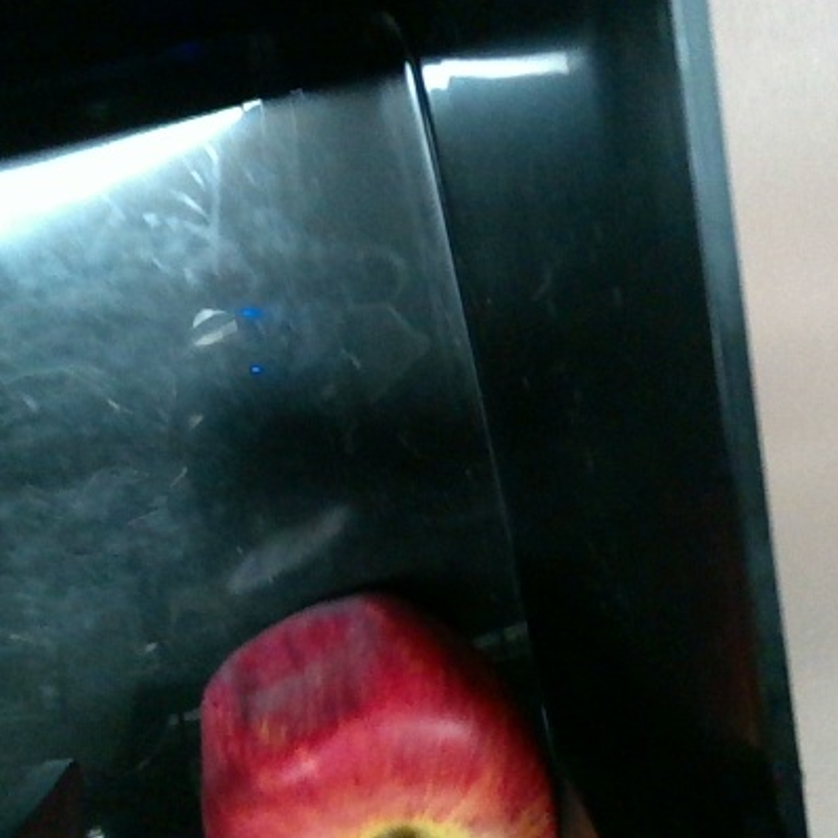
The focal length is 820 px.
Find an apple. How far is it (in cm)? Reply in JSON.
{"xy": [381, 815], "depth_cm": 13.9}
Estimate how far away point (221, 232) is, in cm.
17.2
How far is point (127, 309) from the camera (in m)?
0.17
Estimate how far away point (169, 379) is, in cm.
17.8
